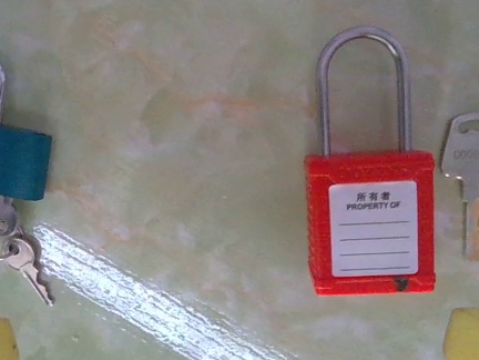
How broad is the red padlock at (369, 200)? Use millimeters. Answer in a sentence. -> The width of the red padlock at (369, 200) is 39 mm.
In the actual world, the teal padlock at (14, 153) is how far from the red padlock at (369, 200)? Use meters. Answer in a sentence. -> A straight line from the teal padlock at (14, 153) to the red padlock at (369, 200) would be 0.123 m long.
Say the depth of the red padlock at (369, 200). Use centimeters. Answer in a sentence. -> Relative to the camera, the red padlock at (369, 200) sits at a depth of 13.6 cm.
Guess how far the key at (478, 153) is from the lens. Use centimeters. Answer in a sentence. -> The z-distance from the camera to the key at (478, 153) is 15.0 cm.
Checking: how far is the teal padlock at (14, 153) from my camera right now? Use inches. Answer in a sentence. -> The estimated depth of the teal padlock at (14, 153) from the camera is 6.0 in.
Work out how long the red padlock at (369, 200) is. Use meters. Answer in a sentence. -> At full length, the red padlock at (369, 200) measures close to 0.089 m.
